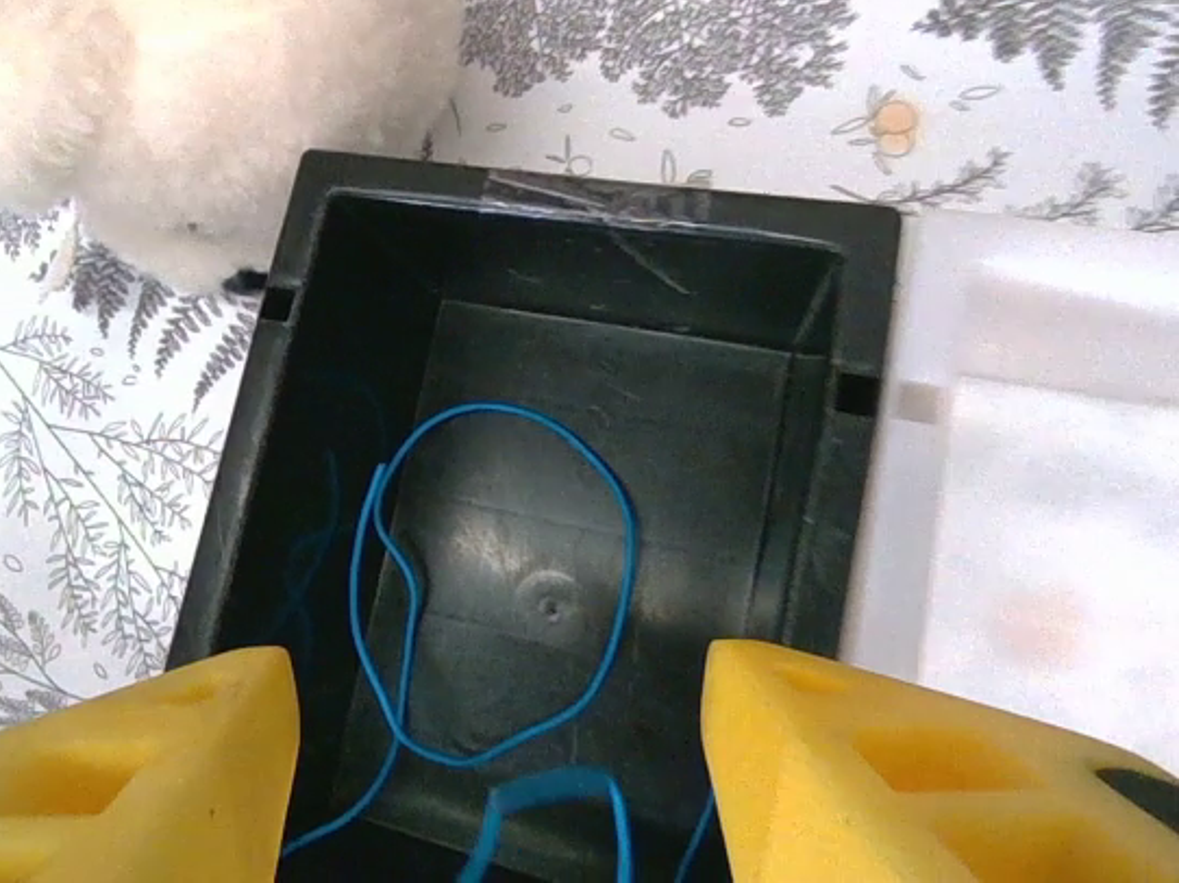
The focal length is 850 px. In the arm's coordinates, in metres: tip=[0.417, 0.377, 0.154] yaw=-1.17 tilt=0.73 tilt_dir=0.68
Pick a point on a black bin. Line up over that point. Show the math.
Black bin: pixel (703, 329)
Spot straight below the gripper: (622, 626)
Error right in the picture ~ 0.025 m
Error up in the picture ~ 0.073 m
Picture right, in the arm's axes = (cos(yaw), sin(yaw)) = (cos(-1.17), sin(-1.17)) = (0.390, -0.921)
Picture up, in the arm's axes = (-sin(yaw), cos(yaw)) = (0.921, 0.390)
Move = error right * picture right + error up * picture up = 0.025 * (0.390, -0.921) + 0.073 * (0.921, 0.390) = (0.077, 0.005) m
Target = tip + move = (0.417, 0.377) + (0.077, 0.005) = (0.494, 0.382) m
Length of the move = sqrt(0.077**2 + 0.005**2) = 0.077 m
Lined up to begin with (within 0.02 m)? 0.077 >= 0.02, so no
